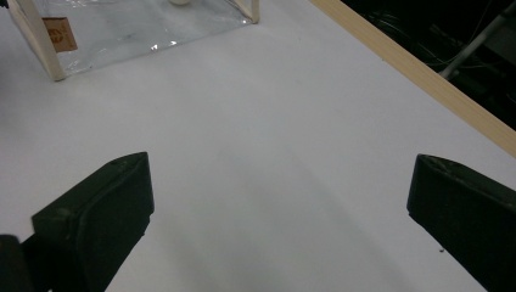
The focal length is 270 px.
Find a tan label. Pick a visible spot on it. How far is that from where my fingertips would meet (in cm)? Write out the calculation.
Where the fingertips would meet: pixel (278, 161), depth ≈ 11.2 cm
Tan label: pixel (59, 34), depth ≈ 22.6 cm
Ahead = object depth − fingertip depth = 22.6 − 11.2 = 11.4 cm
Right of the fingertips ≈ -17.9 cm
Down from the fingertips ≈ -10.2 cm
Straight-line distance = √(ahead² + right² + down²) = √(11.4² + (-17.9)² + (-10.2)²) = 23.5 cm
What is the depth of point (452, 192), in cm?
7.2
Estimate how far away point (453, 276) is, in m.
0.212
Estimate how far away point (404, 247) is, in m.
0.218
